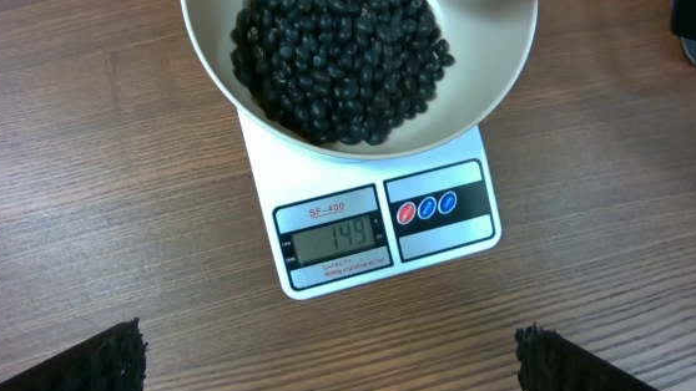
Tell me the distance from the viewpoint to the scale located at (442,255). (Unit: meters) Somewhere near 0.270m.
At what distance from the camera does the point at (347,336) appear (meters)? That's 0.273m.
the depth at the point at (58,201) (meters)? Estimated at 0.262m.
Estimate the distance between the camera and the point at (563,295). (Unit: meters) The camera is 0.293m from the point at (563,295).
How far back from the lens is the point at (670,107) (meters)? The point at (670,107) sits about 0.317m away.
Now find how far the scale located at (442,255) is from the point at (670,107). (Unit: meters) 0.223m
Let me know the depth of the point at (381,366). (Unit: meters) Maybe 0.274m.
